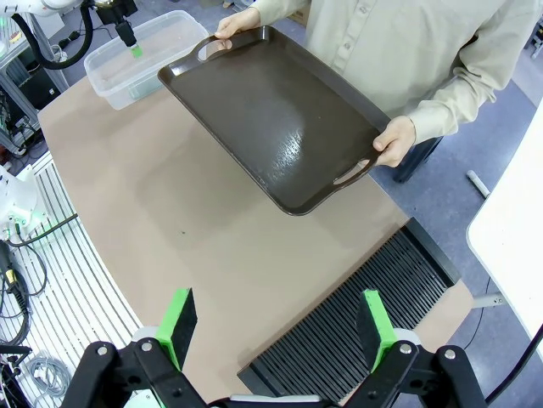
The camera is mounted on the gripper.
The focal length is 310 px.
(1) i need the depth for the tray at pixel (271, 127)
Answer in a sentence.
Solution: It's 51.4 cm away.
(2) Please estimate how far the surface at (211, 22) lies from the rack at pixel (400, 271). Tell me briefly.
Solution: Estimated: 224.3 cm.
(3) Say the depth of the rack at pixel (400, 271). Answer in a sentence.
Solution: It's 60.3 cm away.
(4) I want to know how far the tray at pixel (271, 127) is from the surface at (130, 112). Tell me briefly.
Solution: roughly 44.3 cm
(5) Calculate the distance from the surface at (512, 100) to the surface at (378, 43). Tell me briefly.
Solution: 265.4 cm or so.
(6) Using depth, how far is the surface at (265, 303) from the surface at (151, 211)? Answer in a sentence.
Solution: That's roughly 31.5 cm.
(7) How far from the camera would you say the surface at (493, 182) is? Tell me briefly.
Solution: Approximately 177.2 cm.
